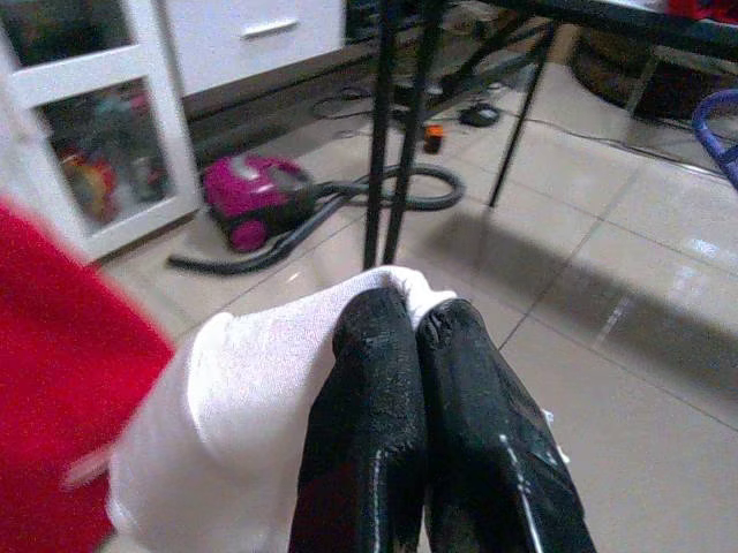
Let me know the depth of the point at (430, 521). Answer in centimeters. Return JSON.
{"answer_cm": 6.3}

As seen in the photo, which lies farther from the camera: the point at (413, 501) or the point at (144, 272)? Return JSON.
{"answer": "point at (144, 272)"}

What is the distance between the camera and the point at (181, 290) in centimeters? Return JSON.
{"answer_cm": 100.9}

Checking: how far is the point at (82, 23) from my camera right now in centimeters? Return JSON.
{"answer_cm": 85.8}

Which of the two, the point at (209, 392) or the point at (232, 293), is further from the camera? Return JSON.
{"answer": "point at (232, 293)"}

